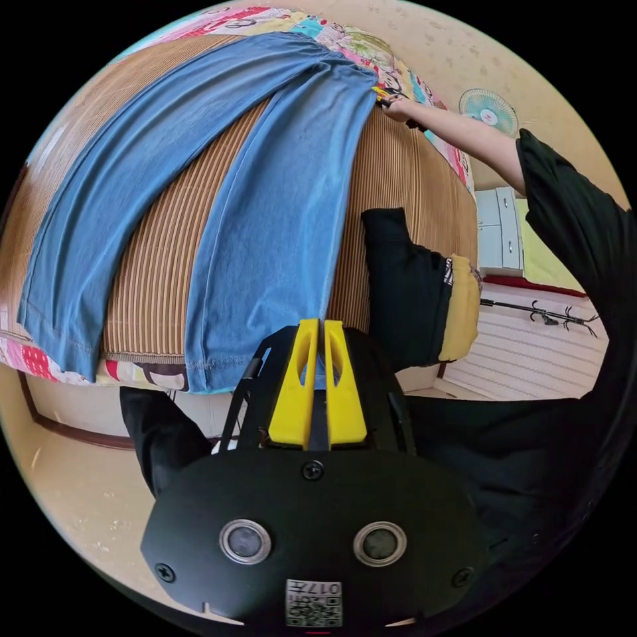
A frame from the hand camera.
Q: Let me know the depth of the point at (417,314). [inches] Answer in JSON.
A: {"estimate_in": 10.8}
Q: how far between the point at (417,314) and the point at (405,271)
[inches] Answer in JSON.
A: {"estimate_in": 2.9}
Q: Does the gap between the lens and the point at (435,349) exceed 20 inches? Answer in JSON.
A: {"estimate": false}
